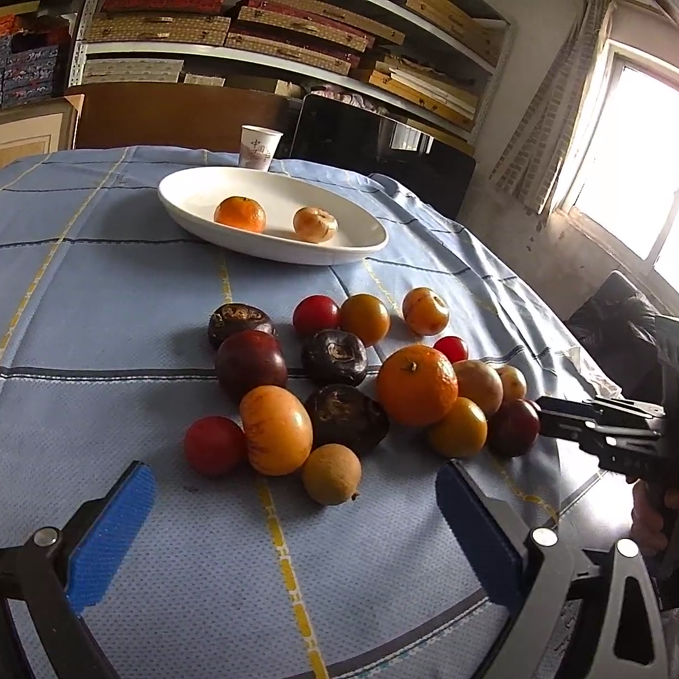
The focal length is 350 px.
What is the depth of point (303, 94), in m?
1.182
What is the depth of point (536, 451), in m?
0.213
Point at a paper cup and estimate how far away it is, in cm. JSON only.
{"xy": [261, 146], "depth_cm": 49.4}
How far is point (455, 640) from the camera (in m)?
0.100
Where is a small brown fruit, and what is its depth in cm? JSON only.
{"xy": [332, 474], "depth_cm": 14.4}
